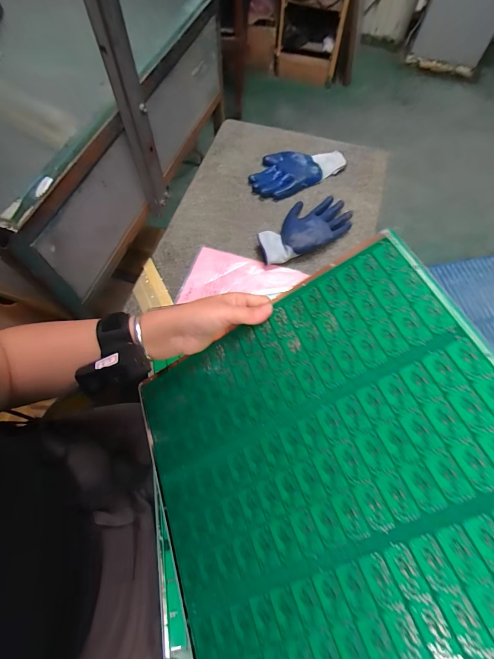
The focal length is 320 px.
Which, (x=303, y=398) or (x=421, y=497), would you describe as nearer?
(x=421, y=497)

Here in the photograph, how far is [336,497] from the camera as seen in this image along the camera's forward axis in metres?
0.280

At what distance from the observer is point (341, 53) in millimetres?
1584

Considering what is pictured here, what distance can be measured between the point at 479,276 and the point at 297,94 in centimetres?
123.4

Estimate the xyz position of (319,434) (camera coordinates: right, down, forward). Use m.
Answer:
(0.069, 0.100, 0.303)

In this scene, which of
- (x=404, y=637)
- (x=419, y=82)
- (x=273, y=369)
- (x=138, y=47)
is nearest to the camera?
(x=404, y=637)

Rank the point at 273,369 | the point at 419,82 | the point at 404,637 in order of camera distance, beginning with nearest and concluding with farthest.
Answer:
the point at 404,637 < the point at 273,369 < the point at 419,82

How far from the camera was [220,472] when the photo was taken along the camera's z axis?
1.102 ft

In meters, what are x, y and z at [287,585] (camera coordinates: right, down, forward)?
(0.035, 0.221, 0.276)

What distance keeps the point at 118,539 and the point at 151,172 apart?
1.818 feet

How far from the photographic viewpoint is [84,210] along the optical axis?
1.443 ft

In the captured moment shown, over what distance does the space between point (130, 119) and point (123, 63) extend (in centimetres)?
6.3

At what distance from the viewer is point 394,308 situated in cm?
30.8

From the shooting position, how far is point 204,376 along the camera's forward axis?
383mm

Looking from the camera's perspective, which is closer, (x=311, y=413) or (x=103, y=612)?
(x=311, y=413)

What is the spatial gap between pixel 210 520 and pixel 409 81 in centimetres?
217.8

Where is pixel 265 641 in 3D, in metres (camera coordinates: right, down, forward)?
(0.016, 0.265, 0.271)

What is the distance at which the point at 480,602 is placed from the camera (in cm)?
22.2

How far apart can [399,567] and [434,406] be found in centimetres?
12.8

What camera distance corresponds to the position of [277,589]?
279 mm

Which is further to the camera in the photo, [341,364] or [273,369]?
[273,369]

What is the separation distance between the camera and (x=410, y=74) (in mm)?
1684

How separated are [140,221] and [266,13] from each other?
1644 millimetres
